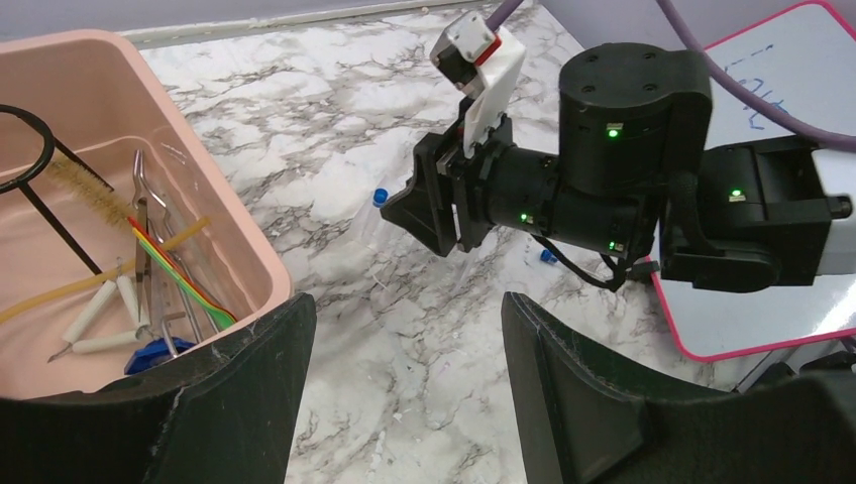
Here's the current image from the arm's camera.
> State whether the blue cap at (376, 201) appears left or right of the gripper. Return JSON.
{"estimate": "left"}
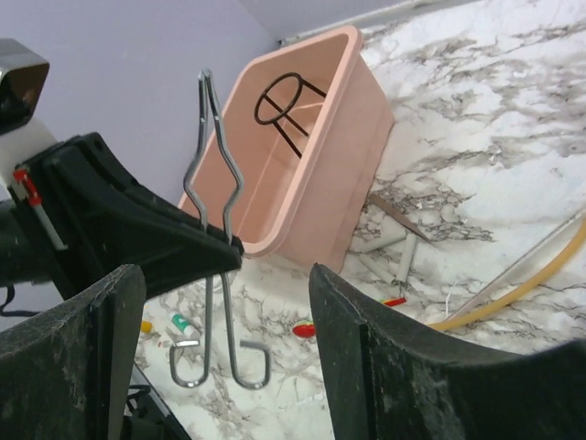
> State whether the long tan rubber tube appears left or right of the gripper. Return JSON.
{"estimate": "right"}
